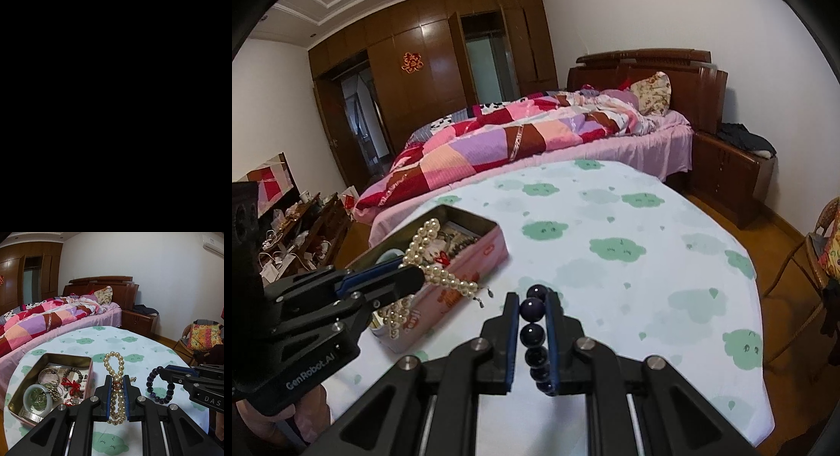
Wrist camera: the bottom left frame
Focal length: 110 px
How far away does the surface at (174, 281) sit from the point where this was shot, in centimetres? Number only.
132.1

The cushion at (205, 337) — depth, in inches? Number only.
30.2

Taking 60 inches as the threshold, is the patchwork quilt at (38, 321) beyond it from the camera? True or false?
False.

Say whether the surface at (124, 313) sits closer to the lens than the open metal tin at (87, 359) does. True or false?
False.

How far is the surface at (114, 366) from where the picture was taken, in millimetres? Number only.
300

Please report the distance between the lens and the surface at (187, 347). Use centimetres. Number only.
85.7

